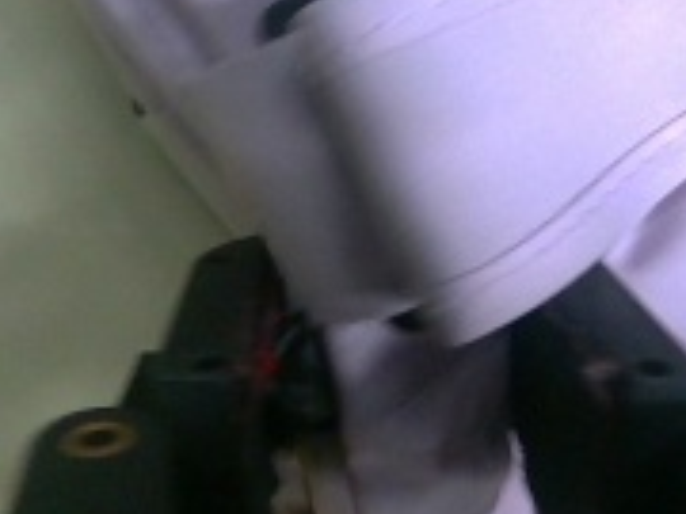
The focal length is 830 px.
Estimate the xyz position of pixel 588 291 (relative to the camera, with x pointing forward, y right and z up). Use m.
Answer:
(0.092, 0.027, -0.004)

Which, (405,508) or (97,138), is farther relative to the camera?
(97,138)

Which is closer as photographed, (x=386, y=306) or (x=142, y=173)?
(x=386, y=306)

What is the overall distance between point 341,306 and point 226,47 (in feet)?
0.098

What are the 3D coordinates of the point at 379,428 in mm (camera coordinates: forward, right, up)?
(92, 4, -19)

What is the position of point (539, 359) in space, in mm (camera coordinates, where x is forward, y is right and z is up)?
(89, 21, -11)

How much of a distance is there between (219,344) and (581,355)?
3.5 centimetres

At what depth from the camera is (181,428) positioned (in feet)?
0.245

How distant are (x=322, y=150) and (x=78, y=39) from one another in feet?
0.215

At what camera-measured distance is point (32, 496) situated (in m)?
0.062

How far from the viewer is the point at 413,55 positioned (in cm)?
8.0

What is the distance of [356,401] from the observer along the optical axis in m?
0.091

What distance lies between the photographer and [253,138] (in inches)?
3.41

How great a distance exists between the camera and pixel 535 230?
0.086 meters

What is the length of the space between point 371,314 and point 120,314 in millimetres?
60

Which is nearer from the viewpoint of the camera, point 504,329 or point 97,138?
point 504,329

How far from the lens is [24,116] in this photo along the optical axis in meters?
0.128

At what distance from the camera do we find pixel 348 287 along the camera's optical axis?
89 millimetres

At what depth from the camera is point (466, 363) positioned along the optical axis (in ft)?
0.311
